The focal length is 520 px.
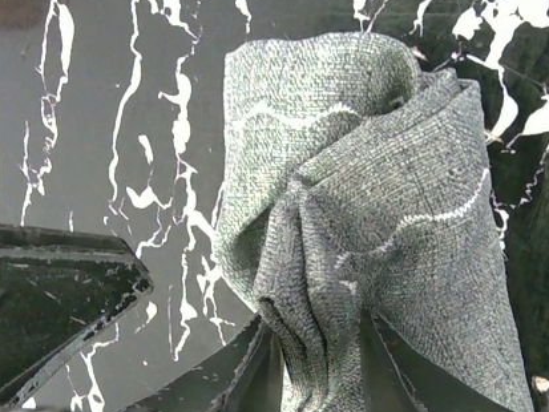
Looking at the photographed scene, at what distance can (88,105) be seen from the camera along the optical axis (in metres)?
0.23

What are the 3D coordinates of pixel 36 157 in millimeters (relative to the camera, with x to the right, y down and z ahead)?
(-111, -22, 256)

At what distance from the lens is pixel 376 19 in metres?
0.16

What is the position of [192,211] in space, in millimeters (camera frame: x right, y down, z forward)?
(-32, 3, 206)

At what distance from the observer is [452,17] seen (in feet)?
0.48

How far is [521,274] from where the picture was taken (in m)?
0.14

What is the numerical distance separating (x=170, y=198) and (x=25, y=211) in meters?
0.10

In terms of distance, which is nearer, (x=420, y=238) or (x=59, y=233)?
(x=420, y=238)

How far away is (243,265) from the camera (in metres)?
0.15

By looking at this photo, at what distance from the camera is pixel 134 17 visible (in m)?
0.21

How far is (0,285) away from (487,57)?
0.14 metres

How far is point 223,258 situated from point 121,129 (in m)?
0.10

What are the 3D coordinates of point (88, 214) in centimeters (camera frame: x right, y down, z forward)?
(-8.2, 0.4, 24.0)

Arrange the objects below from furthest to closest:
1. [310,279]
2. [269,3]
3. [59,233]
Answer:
[269,3] > [59,233] > [310,279]

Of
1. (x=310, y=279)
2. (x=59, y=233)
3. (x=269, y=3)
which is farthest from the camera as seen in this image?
(x=269, y=3)

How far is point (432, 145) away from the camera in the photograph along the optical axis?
12.4 centimetres

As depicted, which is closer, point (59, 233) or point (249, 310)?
point (59, 233)

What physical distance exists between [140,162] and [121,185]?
15 millimetres

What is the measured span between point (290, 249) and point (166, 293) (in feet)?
0.36

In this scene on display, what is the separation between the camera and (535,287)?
13.9 centimetres

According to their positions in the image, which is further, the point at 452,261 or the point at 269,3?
the point at 269,3

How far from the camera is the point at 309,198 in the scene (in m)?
0.13

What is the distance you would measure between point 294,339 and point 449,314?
42 mm
